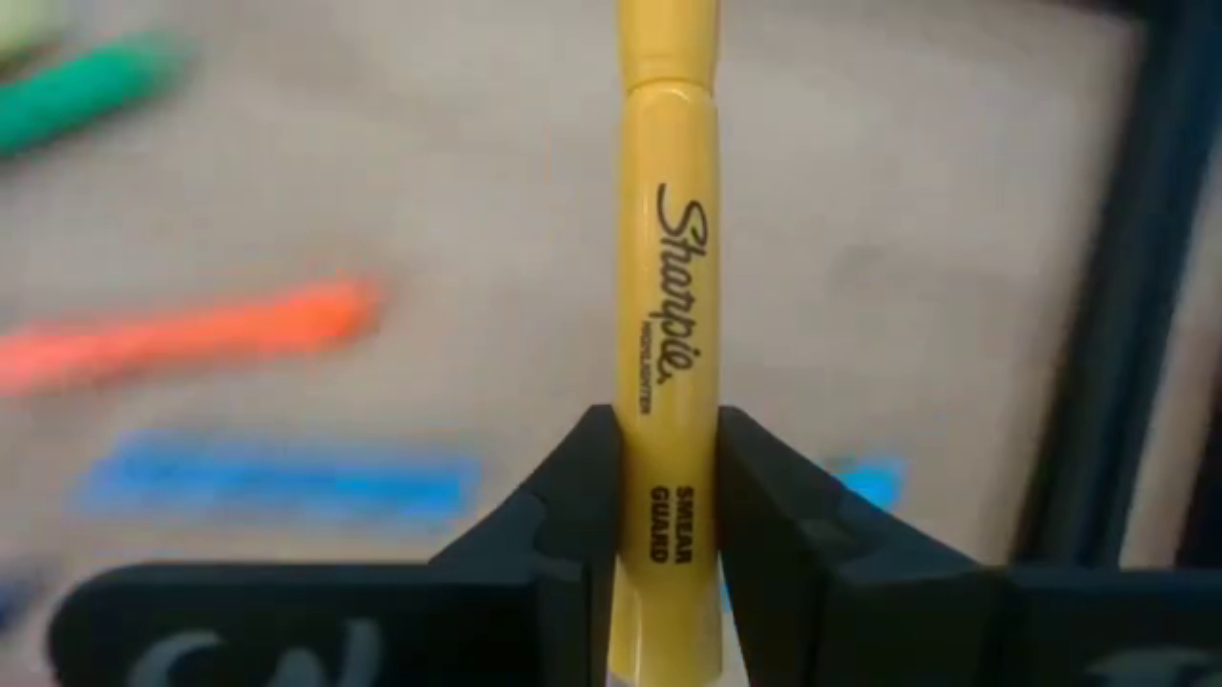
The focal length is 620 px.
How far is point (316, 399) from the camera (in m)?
0.214
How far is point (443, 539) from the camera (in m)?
0.213
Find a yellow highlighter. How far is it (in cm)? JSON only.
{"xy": [665, 287], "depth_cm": 9.6}
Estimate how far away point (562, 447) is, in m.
0.090
